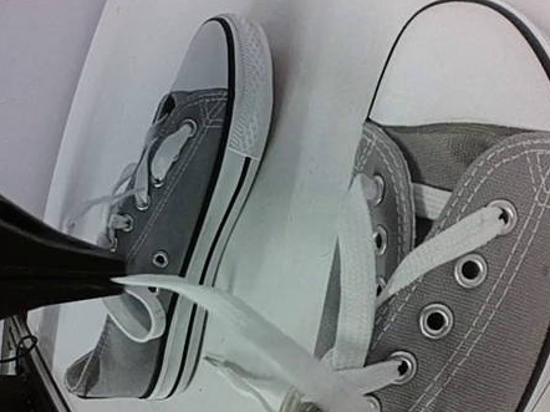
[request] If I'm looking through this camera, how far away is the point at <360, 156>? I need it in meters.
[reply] 0.148 m.
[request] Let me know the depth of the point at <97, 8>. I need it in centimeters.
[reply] 63.4 cm.
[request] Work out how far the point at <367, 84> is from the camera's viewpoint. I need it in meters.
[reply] 0.202 m.
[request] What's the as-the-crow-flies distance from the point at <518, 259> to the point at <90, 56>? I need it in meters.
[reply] 0.664 m.
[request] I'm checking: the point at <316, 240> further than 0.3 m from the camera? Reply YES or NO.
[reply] NO.
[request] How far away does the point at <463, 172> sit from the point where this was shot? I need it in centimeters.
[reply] 11.6 cm.
